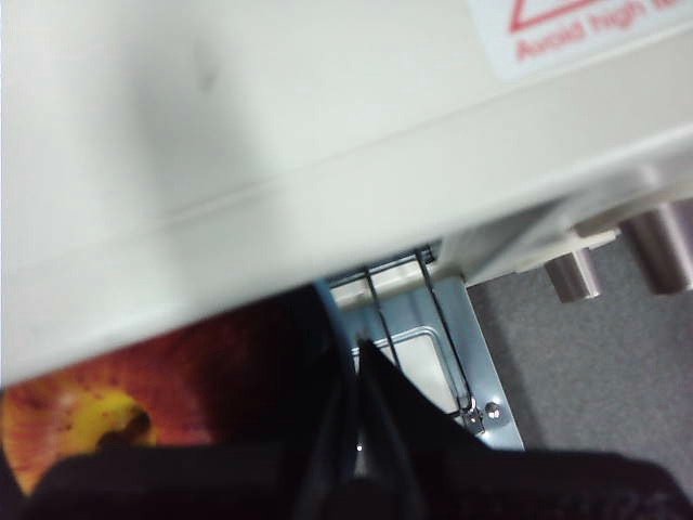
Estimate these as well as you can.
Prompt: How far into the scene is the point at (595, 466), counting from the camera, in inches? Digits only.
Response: 2.2

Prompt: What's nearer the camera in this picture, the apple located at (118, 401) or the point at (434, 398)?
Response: apple located at (118, 401)

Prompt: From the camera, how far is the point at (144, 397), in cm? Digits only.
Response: 10.4

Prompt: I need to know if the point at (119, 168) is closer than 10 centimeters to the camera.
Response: yes

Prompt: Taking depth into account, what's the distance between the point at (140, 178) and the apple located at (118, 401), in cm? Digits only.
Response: 6.7

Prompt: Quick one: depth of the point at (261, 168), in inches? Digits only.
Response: 2.4

